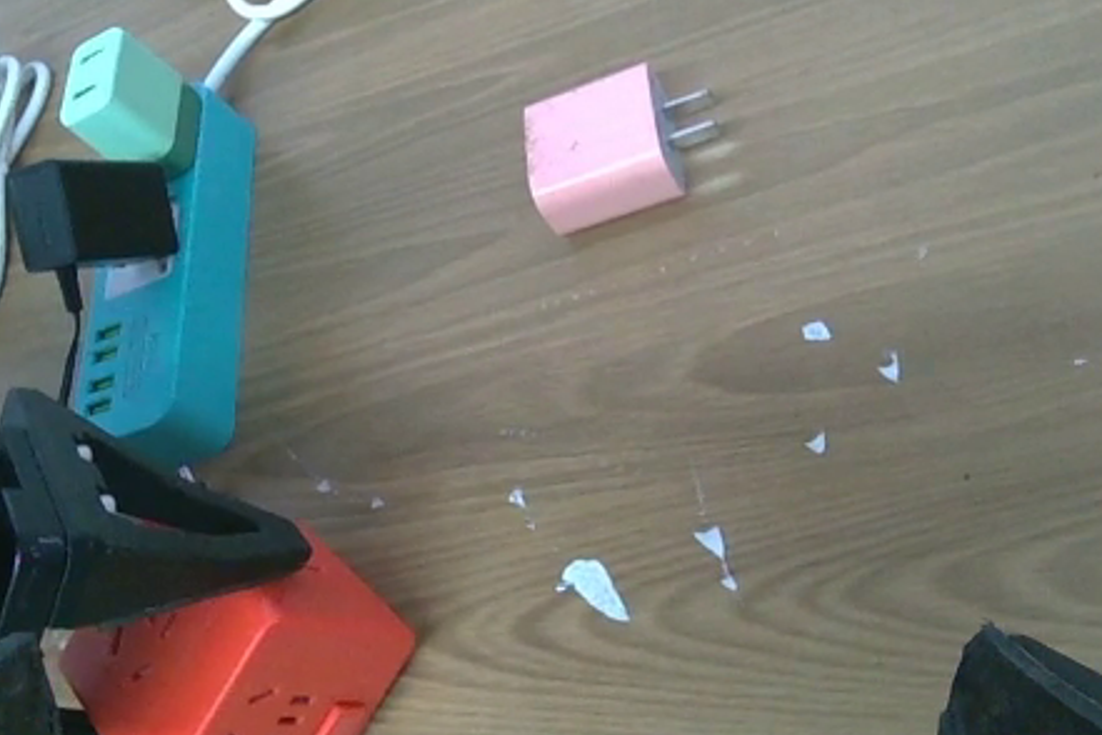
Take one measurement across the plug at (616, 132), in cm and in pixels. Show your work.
Real size ≈ 4.2 cm
Opposite edges: (599, 80), (642, 208)
Size in the image = √((642 - 599)² + (208 - 80)²) = 135 px
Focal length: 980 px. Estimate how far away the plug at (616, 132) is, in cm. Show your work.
Distance from the camera = focal length · real size / size in the image = 980 · 4.2 / 135 = 30.5 cm
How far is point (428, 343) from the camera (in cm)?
32.8
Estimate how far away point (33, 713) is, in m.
0.093
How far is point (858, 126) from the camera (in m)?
0.285
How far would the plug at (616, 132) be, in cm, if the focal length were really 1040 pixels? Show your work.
Distance from the camera = focal length · real size / size in the image = 1040 · 4.2 / 135 = 32.4 cm
